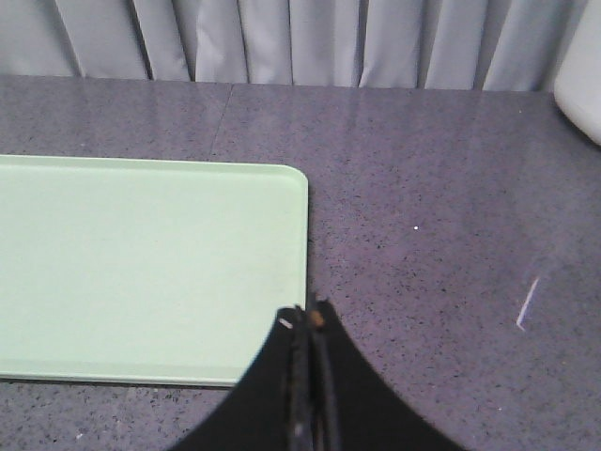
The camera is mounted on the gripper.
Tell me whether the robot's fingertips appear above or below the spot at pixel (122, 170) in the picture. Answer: The robot's fingertips appear below the spot at pixel (122, 170) in the picture.
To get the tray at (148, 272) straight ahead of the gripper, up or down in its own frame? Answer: Go down.
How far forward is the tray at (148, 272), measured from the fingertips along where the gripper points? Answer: 25.7 centimeters ahead.
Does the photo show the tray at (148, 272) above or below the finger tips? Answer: In the photo, the tray at (148, 272) is above the finger tips.
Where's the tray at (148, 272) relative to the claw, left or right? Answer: Going by the photo, left.
